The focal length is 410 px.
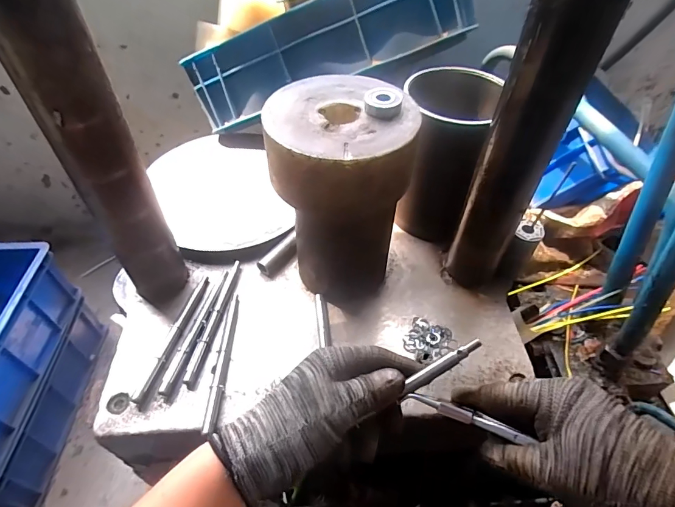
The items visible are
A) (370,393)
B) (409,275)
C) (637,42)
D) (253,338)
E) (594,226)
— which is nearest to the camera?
(370,393)

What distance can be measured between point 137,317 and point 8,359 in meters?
0.357

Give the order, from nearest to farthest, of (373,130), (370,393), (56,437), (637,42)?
(370,393) < (373,130) < (56,437) < (637,42)

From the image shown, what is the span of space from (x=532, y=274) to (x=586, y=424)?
43.6 centimetres

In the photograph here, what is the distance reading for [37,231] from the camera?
3.838 ft

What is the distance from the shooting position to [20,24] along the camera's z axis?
270 millimetres

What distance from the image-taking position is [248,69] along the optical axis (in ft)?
2.046

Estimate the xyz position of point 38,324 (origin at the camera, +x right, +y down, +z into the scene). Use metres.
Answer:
(-0.541, 0.128, 0.746)

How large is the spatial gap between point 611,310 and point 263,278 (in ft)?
1.477

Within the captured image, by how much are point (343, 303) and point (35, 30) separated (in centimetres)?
37.6

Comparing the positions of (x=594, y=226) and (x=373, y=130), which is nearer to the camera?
(x=373, y=130)

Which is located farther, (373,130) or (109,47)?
(109,47)

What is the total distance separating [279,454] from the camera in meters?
0.278

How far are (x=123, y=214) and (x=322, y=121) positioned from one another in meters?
0.216

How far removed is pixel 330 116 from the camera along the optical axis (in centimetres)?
40.1

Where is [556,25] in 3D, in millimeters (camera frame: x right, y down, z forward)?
(163, -169, 307)

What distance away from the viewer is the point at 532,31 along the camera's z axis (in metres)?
0.319

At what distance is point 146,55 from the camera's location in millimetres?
861

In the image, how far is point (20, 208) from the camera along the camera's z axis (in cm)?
110.4

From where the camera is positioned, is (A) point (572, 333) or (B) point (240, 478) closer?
(B) point (240, 478)

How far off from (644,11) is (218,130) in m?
0.905

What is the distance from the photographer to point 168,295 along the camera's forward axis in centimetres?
50.6

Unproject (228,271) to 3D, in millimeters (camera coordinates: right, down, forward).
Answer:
(-138, 23, 523)
